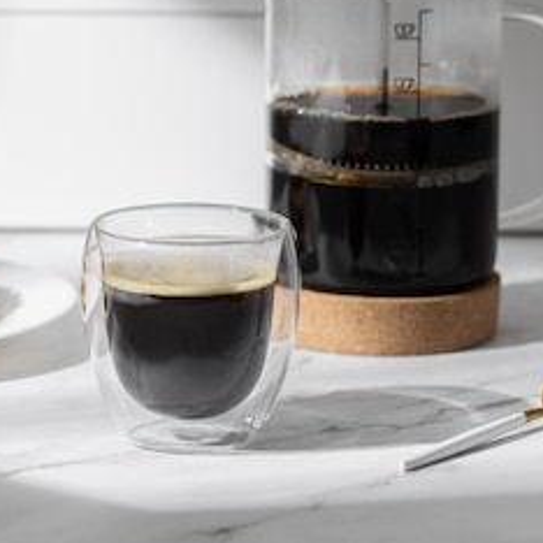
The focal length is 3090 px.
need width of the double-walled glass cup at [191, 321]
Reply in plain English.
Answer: My estimate is 0.08 m.
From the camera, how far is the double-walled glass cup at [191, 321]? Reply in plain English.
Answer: Roughly 1.16 m.
